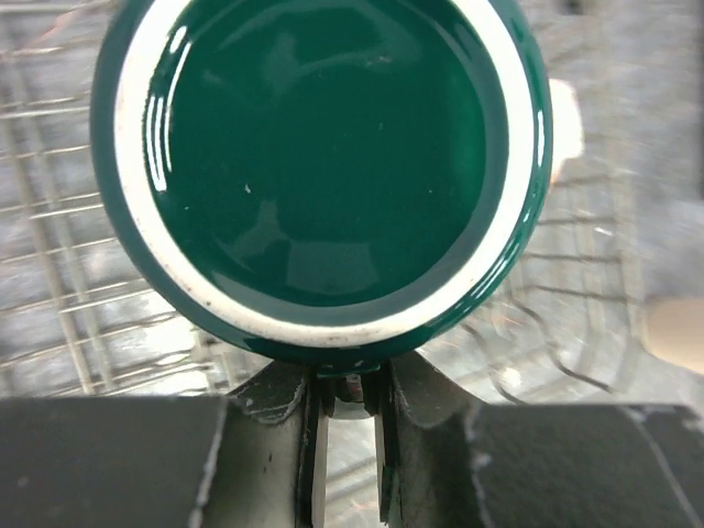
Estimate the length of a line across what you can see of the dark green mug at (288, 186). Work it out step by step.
Real size ≈ 8.1 cm
Edges: (100, 186), (546, 186)
Size in pixels = 546 - 100 = 446 px
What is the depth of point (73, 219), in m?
0.266
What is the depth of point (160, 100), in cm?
7.6
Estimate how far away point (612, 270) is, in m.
0.410
